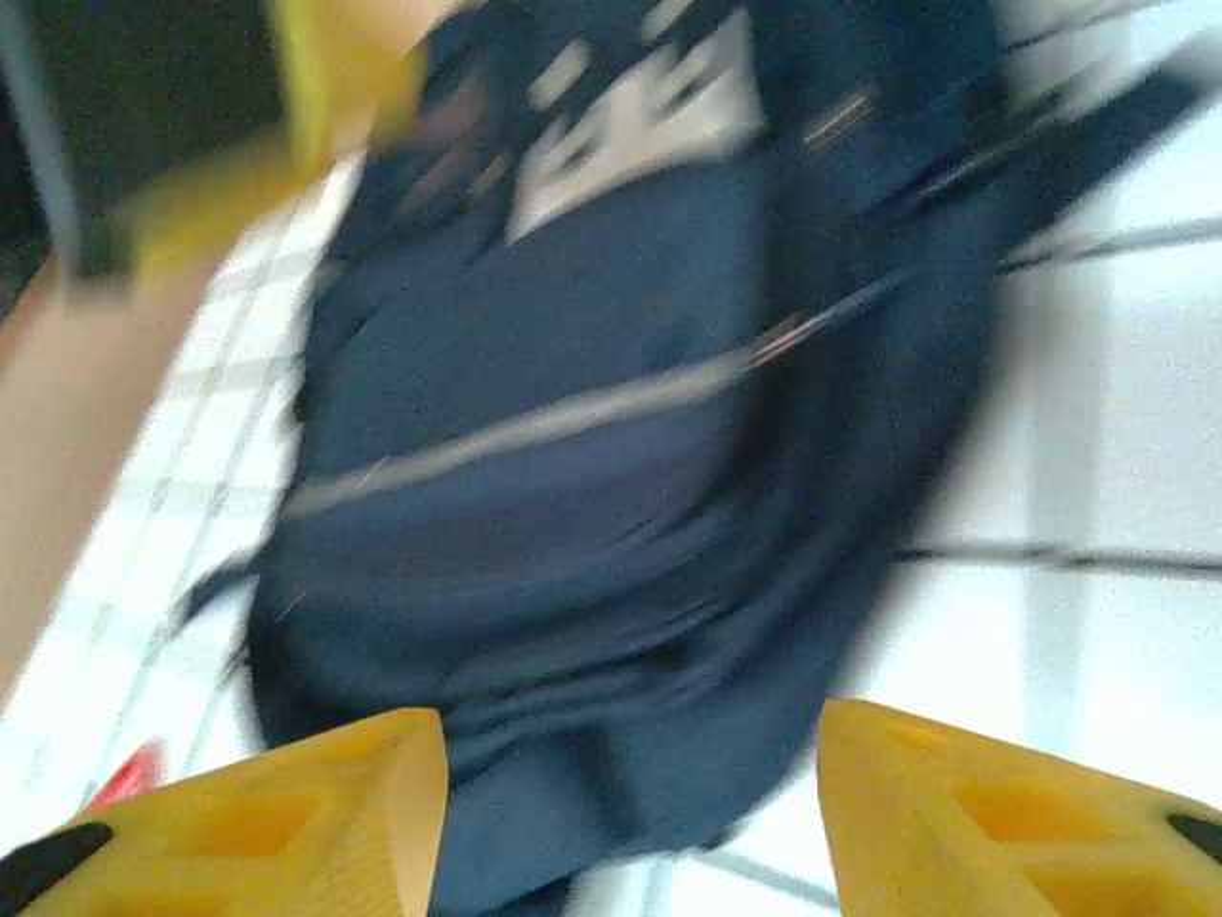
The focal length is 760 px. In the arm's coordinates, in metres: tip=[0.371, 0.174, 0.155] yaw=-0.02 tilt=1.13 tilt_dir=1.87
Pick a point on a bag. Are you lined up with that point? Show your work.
Bag: at (634, 411)
Going straight down, the gripper lands at: (936, 844)
Error right in the image ≈ -0.045 m
Error up in the image ≈ 0.118 m
Image right, in the arm's axes = (cos(yaw), sin(yaw)) = (cos(-0.02), sin(-0.02)) = (1.000, -0.020)
Image up, in the arm's axes = (-sin(yaw), cos(yaw)) = (0.020, 1.000)
Move = error right * image right + error up * image up = -0.045 * (1.000, -0.020) + 0.118 * (0.020, 1.000) = (-0.043, 0.119) m
Goal = tip + move = (0.371, 0.174) + (-0.043, 0.119) = (0.328, 0.293) m
Distance to move = sqrt((-0.043)^2 + 0.119^2) = 0.127 m
Lined up (within 0.02 m)? 0.127 >= 0.02, so no
